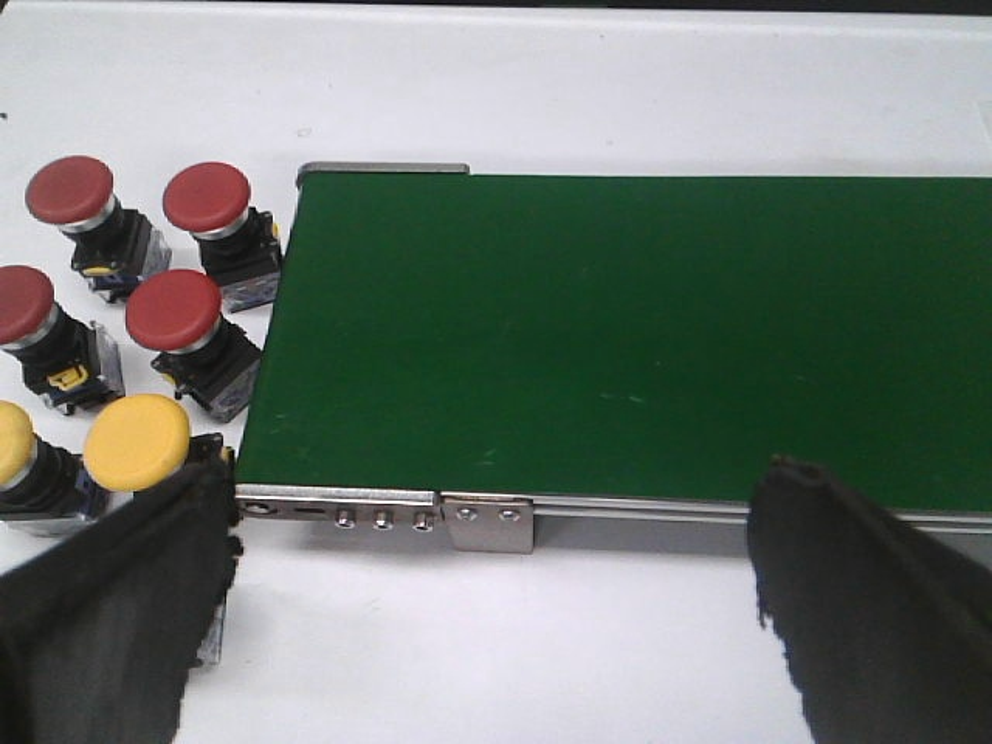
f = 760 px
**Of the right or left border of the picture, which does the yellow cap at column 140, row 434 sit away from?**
right

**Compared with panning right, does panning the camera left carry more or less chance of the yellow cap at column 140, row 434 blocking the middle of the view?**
more

